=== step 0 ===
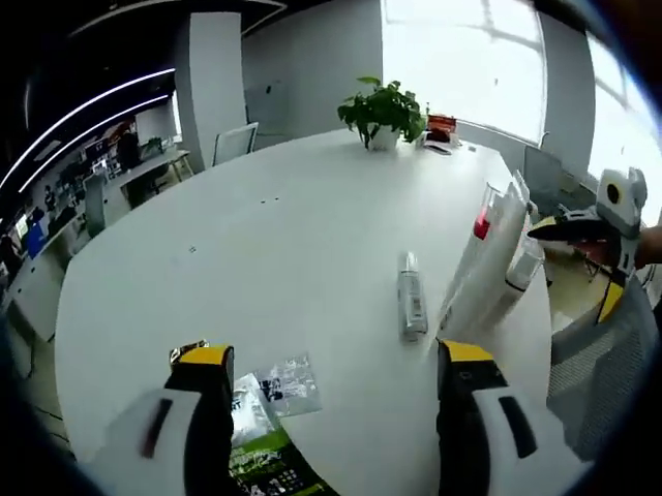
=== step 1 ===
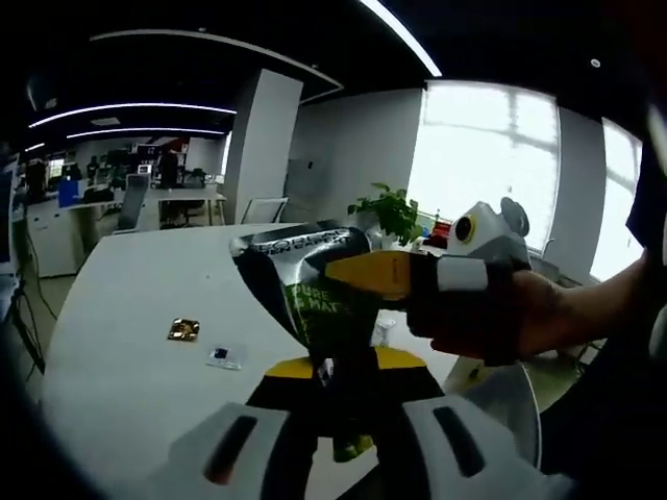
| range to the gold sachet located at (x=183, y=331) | 33 cm |
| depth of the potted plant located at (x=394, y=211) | 102 cm |
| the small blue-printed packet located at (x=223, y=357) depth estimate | 31 cm |
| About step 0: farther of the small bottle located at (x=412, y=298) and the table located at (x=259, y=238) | the table |
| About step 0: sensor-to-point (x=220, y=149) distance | 89 cm |
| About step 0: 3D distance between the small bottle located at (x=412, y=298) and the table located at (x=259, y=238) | 28 cm |
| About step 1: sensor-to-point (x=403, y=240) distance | 113 cm |
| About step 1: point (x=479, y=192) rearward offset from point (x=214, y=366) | 169 cm |
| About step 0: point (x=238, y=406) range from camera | 15 cm |
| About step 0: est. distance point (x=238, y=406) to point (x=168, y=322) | 17 cm |
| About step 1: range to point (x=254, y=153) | 260 cm |
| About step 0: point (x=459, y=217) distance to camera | 42 cm |
